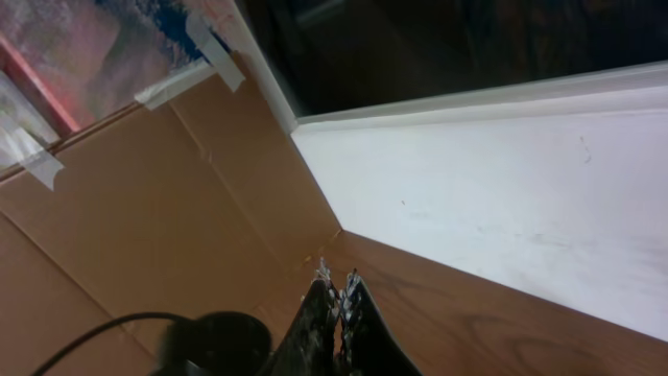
1. Say whether the spot at pixel (157, 151) is located less than 100 cm from the camera that shot this. Write 1 for yes and 0 for no.
1
2. Which is the more distant of the spot at pixel (121, 125) and the spot at pixel (594, 108)?
the spot at pixel (121, 125)
3. Give me the direct distance from the spot at pixel (547, 353) to the spot at pixel (594, 108). [cm] Round it.
37 cm
4. Depth to the spot at pixel (609, 37), please. [cm] Round it.
86 cm
5. Could you tell me how far apart the spot at pixel (121, 125) and the spot at pixel (609, 37) really are? [cm] Round it.
121 cm
6. Give the depth of the spot at pixel (547, 353) relative to the camera. [cm] Round it.
51 cm
7. how far away is the spot at pixel (119, 46) from the spot at pixel (84, 94)
[cm] Round it.
13 cm
8. Estimate how far from the lens the spot at pixel (84, 94) is. [cm] Round it.
72 cm
